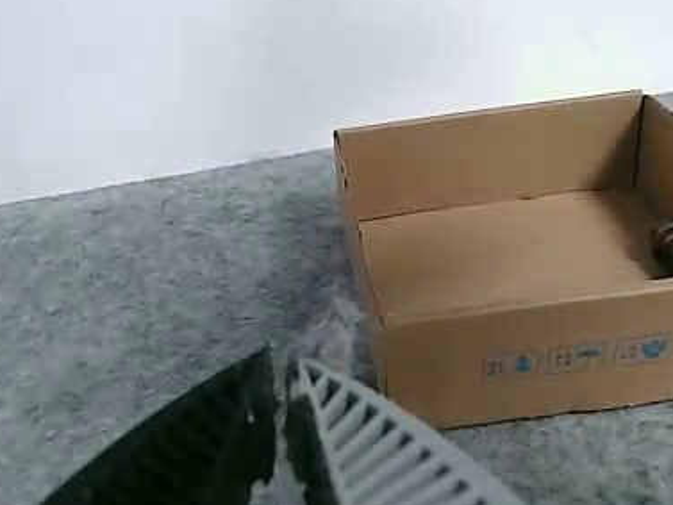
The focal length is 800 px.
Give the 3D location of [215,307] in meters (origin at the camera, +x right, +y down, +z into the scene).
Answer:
(-0.054, 0.025, 0.359)

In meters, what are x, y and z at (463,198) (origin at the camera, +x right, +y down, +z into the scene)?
(0.063, -0.027, 0.403)

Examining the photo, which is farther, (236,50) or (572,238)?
(236,50)

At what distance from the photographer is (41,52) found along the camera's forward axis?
0.423m

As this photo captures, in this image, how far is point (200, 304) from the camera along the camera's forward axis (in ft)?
1.185

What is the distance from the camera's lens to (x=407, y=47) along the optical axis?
18.00 inches

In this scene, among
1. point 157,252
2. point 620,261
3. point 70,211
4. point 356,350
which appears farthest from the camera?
point 70,211

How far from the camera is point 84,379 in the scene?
325mm

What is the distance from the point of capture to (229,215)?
42.2 cm

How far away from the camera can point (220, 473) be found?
9.9cm

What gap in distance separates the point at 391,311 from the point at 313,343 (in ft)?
0.120

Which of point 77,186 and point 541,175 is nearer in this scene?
point 541,175

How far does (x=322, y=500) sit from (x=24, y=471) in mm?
217

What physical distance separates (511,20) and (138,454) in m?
0.411

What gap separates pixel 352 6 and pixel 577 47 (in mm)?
138

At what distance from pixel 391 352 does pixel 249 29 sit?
24.1cm

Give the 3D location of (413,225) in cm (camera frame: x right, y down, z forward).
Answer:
(3.8, -1.3, 39.4)

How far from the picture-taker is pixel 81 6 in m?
0.414

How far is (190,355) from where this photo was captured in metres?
0.332

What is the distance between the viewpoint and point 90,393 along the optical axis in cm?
31.7

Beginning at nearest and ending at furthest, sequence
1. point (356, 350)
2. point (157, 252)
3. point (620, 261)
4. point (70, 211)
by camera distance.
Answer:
1. point (356, 350)
2. point (620, 261)
3. point (157, 252)
4. point (70, 211)

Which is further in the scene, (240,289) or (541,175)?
(541,175)

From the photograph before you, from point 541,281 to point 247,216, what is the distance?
15.6 cm
